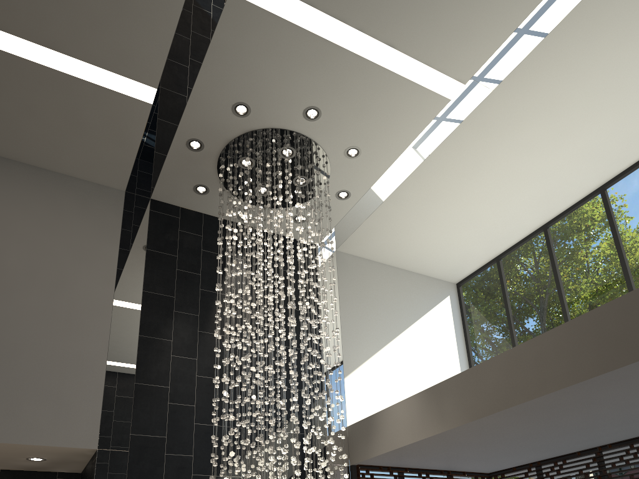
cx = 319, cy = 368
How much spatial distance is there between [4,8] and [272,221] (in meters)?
3.18

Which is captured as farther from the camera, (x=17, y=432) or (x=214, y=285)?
(x=214, y=285)

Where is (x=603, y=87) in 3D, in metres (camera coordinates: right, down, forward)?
(2.82, -2.79, 5.34)

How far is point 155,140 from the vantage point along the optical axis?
225 inches

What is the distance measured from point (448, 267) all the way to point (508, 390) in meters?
4.16

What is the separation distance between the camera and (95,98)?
5.20 meters

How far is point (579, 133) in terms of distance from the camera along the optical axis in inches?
232

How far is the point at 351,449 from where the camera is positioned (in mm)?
6678

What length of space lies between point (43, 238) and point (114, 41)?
7.10 feet

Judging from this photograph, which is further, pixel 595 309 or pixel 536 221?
pixel 536 221

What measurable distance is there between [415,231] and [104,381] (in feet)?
14.8

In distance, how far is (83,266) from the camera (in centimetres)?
587

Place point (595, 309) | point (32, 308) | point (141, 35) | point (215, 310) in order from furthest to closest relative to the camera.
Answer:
point (215, 310) → point (32, 308) → point (141, 35) → point (595, 309)

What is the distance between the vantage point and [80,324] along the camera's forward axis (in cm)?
564

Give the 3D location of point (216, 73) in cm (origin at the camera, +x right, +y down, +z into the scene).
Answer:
(-95, -275, 500)

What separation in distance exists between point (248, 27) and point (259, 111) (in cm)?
90

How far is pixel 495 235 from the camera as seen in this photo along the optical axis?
762 cm

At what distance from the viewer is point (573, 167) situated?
6.40 meters

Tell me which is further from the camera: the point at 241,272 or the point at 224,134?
the point at 224,134

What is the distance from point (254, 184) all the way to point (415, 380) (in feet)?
11.3

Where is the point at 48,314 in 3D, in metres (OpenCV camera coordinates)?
(-2.78, -0.56, 5.52)

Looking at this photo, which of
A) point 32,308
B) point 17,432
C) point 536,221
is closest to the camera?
point 17,432

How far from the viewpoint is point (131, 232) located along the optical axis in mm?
6303
